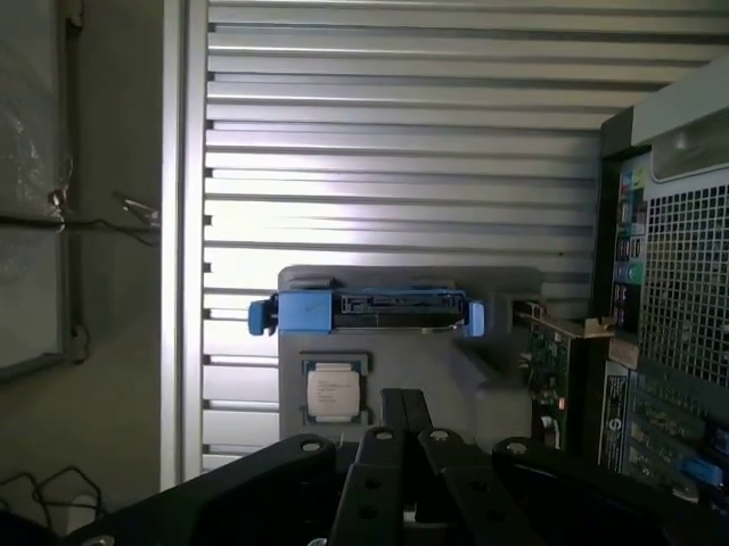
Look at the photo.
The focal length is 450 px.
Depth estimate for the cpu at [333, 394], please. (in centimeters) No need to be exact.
36 centimeters
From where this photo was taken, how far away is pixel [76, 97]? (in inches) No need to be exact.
46 inches
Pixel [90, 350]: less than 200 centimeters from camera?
yes
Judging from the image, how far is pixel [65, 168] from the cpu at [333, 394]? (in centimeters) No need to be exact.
106 centimeters
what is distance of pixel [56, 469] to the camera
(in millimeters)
1249 millimeters
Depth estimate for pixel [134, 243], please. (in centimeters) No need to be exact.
120 centimeters
